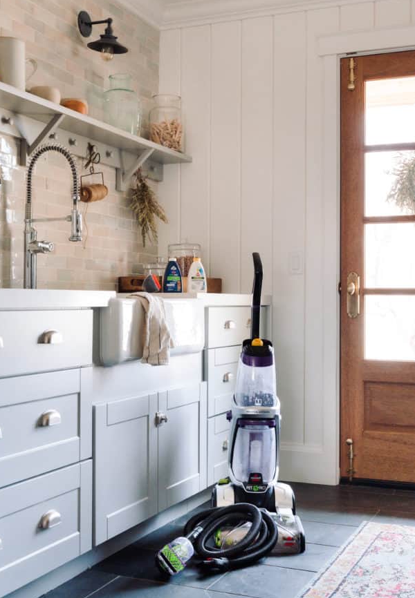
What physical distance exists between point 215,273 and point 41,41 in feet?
4.86

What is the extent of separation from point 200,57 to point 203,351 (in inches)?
68.6

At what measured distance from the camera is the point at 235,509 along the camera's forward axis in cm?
268

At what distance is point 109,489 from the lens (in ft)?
8.17

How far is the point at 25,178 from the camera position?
302cm

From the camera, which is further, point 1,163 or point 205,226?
point 205,226

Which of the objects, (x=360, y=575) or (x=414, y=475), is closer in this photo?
(x=360, y=575)

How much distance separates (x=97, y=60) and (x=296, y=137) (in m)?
1.07

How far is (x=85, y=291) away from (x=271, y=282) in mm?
1665

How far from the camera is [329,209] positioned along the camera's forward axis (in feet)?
12.3

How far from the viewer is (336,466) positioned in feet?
12.2

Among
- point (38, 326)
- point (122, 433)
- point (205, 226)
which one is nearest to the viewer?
point (38, 326)

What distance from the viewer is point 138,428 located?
8.76 ft

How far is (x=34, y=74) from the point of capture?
3102mm

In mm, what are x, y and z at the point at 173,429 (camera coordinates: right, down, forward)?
(-135, 519, 2934)

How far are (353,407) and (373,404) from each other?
96mm

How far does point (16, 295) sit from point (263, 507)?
1360 mm

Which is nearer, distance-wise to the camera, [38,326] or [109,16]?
[38,326]

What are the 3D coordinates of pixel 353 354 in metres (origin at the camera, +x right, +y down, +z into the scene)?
(0.73, 0.28, 3.71)

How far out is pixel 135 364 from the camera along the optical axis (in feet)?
8.83

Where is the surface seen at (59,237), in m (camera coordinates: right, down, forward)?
(-0.65, -0.27, 3.23)

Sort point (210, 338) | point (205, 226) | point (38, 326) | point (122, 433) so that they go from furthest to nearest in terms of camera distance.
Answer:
point (205, 226)
point (210, 338)
point (122, 433)
point (38, 326)

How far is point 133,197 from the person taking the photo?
383 cm
